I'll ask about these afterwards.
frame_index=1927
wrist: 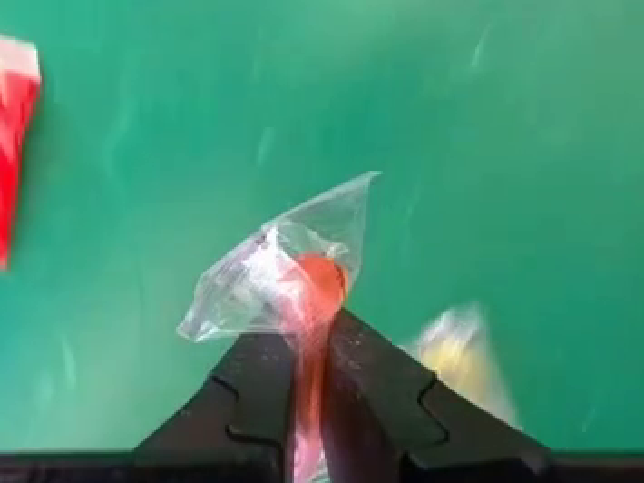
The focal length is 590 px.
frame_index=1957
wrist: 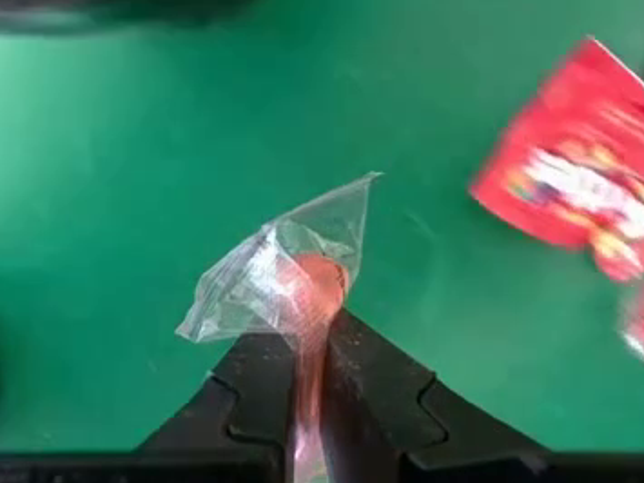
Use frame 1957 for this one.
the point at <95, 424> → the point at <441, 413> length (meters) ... 0.266
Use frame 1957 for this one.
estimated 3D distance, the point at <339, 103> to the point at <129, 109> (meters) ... 0.098
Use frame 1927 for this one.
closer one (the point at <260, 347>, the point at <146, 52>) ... point at <260, 347>
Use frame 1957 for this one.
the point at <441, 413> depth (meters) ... 0.069
